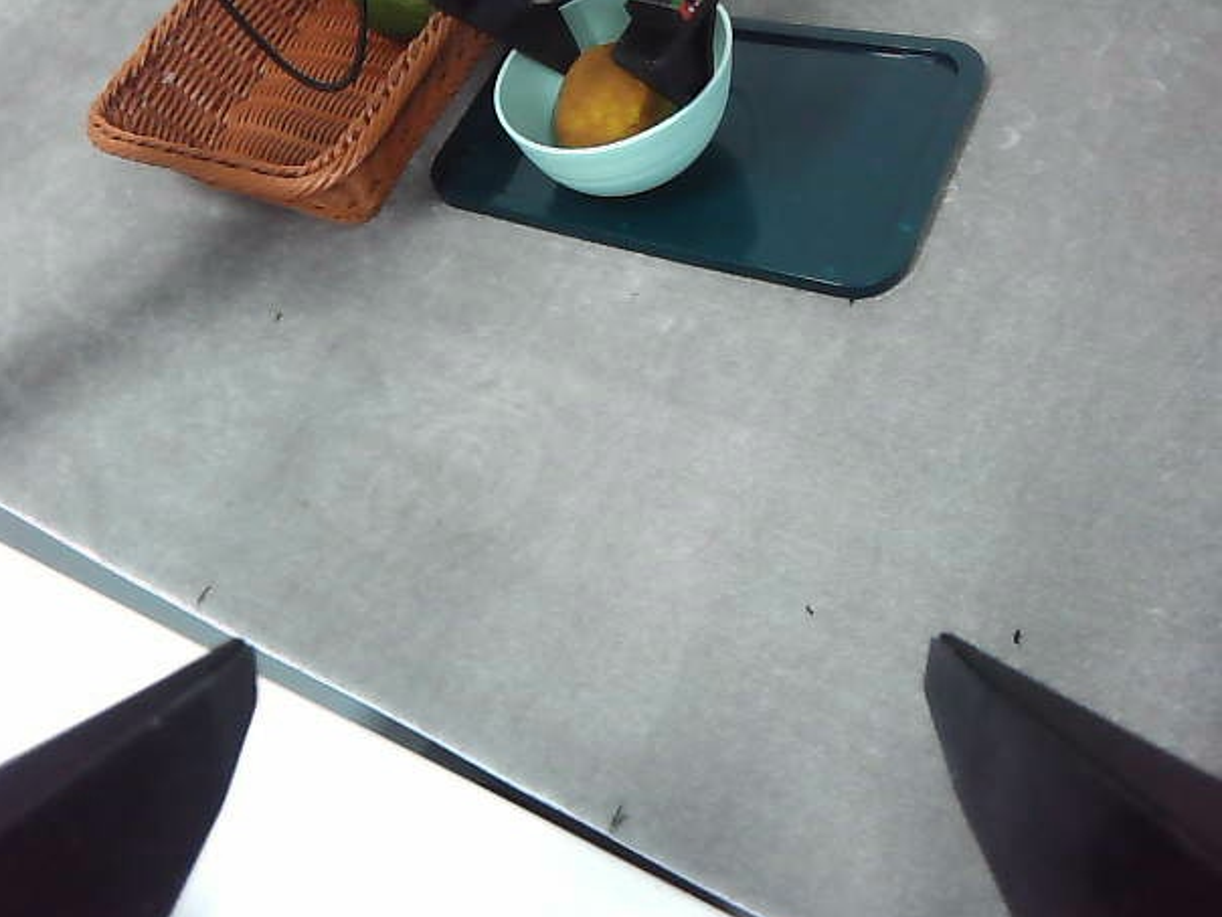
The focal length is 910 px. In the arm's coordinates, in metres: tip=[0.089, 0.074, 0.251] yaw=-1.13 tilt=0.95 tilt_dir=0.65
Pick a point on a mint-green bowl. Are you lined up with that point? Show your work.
Mint-green bowl: pixel (644, 160)
Spot straight below the gripper: (775, 877)
Gap right in the picture: about -0.023 m
Gap up in the picture: about 0.294 m
Picture right, in the arm's axes = (cos(yaw), sin(yaw)) = (cos(-1.13), sin(-1.13)) = (0.427, -0.904)
Picture up, in the arm's axes = (-sin(yaw), cos(yaw)) = (0.904, 0.427)
Move = gap right * picture right + gap up * picture up = -0.023 * (0.427, -0.904) + 0.294 * (0.904, 0.427) = (0.256, 0.146) m
New position = tip + move = (0.089, 0.074) + (0.256, 0.146) = (0.345, 0.220) m
Distance to move = sqrt(0.256^2 + 0.146^2) = 0.295 m
Lined up (within 0.02 m)? 0.295 >= 0.02, so no
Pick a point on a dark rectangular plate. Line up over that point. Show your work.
Dark rectangular plate: pixel (814, 187)
Spot straight below the gripper: (775, 877)
Gap right in the picture: about 0.052 m
Gap up in the picture: about 0.307 m
Picture right, in the arm's axes = (cos(yaw), sin(yaw)) = (cos(-1.13), sin(-1.13)) = (0.427, -0.904)
Picture up, in the arm's axes = (-sin(yaw), cos(yaw)) = (0.904, 0.427)
Move = gap right * picture right + gap up * picture up = 0.052 * (0.427, -0.904) + 0.307 * (0.904, 0.427) = (0.300, 0.084) m
New position = tip + move = (0.089, 0.074) + (0.300, 0.084) = (0.389, 0.158) m
Distance to move = sqrt(0.300^2 + 0.084^2) = 0.312 m
Lined up before the move (within 0.02 m)? 0.312 >= 0.02, so no
